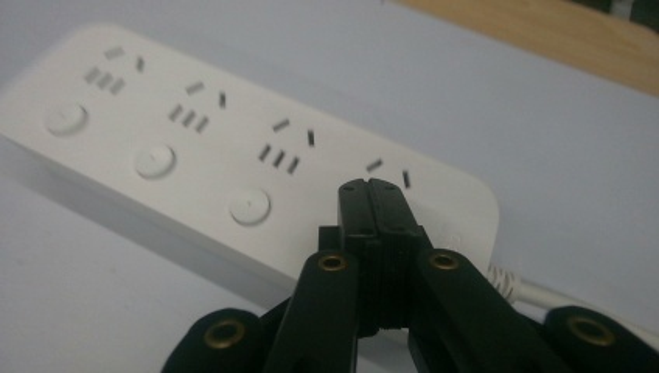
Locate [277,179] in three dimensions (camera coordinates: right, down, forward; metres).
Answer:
(-0.019, -0.002, 0.127)

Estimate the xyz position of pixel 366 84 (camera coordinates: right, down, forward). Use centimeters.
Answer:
(2.1, -5.7, 19.1)

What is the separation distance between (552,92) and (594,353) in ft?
0.632

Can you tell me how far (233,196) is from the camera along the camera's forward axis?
0.123m

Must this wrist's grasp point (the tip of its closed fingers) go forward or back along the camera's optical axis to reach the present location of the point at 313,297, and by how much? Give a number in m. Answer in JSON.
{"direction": "back", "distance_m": 0.050}

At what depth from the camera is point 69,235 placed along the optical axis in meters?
0.145

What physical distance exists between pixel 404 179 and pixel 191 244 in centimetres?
9.5

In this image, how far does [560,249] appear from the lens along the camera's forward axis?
0.160 m

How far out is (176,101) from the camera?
13.9 cm

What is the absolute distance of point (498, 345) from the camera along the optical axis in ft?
0.164

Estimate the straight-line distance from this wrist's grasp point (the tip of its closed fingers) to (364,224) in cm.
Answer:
3.3

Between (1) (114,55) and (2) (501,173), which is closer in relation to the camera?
(1) (114,55)

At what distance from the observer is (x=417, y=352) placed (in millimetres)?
73

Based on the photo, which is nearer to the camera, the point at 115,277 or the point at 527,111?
the point at 115,277

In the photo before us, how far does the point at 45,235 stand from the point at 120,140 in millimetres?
59

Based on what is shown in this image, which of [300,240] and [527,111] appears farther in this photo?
[527,111]

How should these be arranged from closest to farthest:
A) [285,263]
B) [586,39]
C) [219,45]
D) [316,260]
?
1. [316,260]
2. [285,263]
3. [219,45]
4. [586,39]

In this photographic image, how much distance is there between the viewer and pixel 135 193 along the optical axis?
122 millimetres

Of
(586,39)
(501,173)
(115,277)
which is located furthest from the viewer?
(586,39)

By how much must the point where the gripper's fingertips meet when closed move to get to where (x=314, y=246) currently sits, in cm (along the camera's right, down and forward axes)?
(-1.4, 1.4, 0.5)

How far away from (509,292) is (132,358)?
0.476 feet

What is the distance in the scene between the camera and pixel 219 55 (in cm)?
19.2

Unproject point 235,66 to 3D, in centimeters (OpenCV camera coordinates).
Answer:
(-5.3, -6.8, 19.0)

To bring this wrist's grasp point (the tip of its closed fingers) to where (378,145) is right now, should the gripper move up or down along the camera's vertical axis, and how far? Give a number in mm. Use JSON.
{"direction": "up", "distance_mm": 23}

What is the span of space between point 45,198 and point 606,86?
12.14 inches

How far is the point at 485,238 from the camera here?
12.3 centimetres
